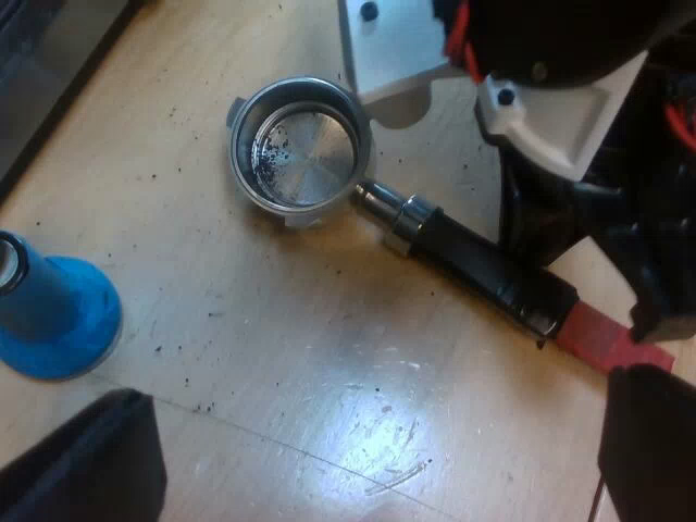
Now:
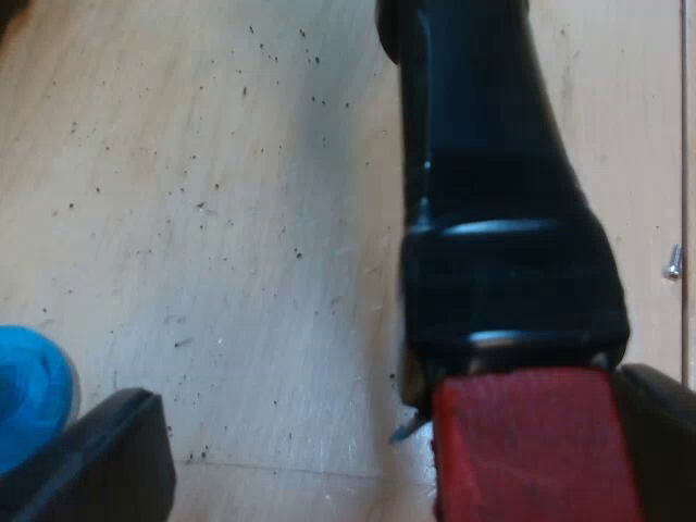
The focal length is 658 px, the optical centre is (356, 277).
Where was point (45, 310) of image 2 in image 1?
[109, 255]
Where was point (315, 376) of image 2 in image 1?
[315, 372]
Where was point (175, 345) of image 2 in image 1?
[209, 314]
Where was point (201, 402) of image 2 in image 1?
[218, 367]
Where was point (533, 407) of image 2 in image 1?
moved
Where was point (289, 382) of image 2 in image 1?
[293, 371]
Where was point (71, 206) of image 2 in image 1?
[153, 176]
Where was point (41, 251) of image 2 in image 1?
[119, 206]
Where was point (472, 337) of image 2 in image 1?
moved
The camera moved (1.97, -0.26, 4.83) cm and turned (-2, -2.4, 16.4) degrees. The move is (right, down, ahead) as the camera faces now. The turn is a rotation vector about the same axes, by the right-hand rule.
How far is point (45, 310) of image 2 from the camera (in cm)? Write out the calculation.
Same point in image 1: (109, 255)
Lens distortion: small
With the camera's turn undone = (109, 255) rotated by (2, 2.4, -16.4) degrees = (140, 299)
Parallax in x = 140 - 45 = 95 px
Pixels from centre = 140 - 356 = -216 px
Depth = (focal length * move right - pixels from centre * move ahead) / parallax = (658 * 1.97 - (-216) * 4.83) / 95 = (1296.26 - (-1043.28)) / 95 = 2339.54 / 95 = 24.6 cm
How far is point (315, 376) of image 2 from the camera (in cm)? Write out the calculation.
Same point in image 1: (315, 372)
Lens distortion: small
With the camera's turn undone = (315, 372) rotated by (2, 2.4, -16.4) degrees = (367, 353)
Parallax in x = 367 - 315 = 52 px
Pixels from centre = 367 - 356 = 11 px
Depth = (focal length * move right - pixels from centre * move ahead) / parallax = (658 * 1.97 - 11 * 4.83) / 52 = (1296.26 - 53.13) / 52 = 1243.13 / 52 = 23.9 cm
